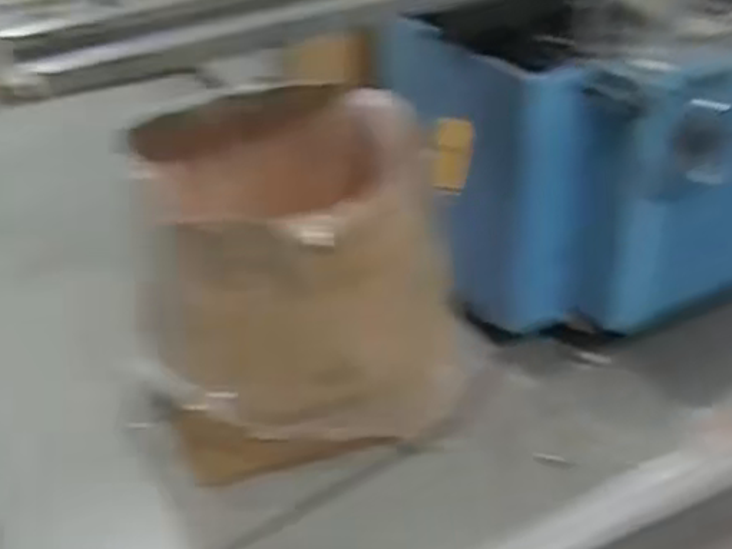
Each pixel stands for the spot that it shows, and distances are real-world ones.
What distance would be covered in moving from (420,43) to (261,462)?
39.38 inches

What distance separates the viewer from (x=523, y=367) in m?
2.356

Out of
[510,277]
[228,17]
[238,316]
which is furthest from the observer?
[228,17]

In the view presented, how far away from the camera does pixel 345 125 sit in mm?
2065

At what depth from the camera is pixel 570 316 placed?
7.214ft

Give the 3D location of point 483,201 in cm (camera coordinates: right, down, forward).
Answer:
(27.0, -16.9, 215.8)

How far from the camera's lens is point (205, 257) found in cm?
173.7

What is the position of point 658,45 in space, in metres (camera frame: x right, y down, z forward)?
(0.627, -0.494, 2.040)

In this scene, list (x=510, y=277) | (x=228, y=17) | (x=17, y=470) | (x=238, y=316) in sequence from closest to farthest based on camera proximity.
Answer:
(x=238, y=316) → (x=17, y=470) → (x=510, y=277) → (x=228, y=17)

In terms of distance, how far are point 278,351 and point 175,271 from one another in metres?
0.254

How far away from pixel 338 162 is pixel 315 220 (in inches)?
17.20

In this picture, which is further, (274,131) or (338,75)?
(338,75)

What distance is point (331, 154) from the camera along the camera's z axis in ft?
6.837

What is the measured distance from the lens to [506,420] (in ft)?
7.259

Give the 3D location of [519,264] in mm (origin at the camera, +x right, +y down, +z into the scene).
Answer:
(353, -23, 2163)

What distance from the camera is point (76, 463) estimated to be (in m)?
1.955

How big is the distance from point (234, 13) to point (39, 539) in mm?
1419

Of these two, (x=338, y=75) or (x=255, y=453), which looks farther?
(x=338, y=75)

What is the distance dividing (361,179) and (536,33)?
485mm

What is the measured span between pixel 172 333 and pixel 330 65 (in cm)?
102.3

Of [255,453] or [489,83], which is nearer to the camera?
[255,453]

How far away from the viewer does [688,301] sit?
2.120 metres

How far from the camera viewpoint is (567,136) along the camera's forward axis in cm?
198.6
